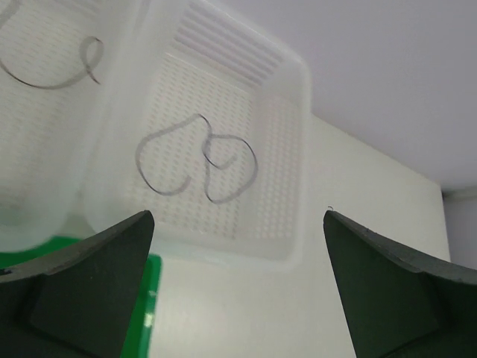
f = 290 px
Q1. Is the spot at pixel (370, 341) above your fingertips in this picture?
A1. no

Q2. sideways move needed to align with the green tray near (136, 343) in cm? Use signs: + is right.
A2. -9.8

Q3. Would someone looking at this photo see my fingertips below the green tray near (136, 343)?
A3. no

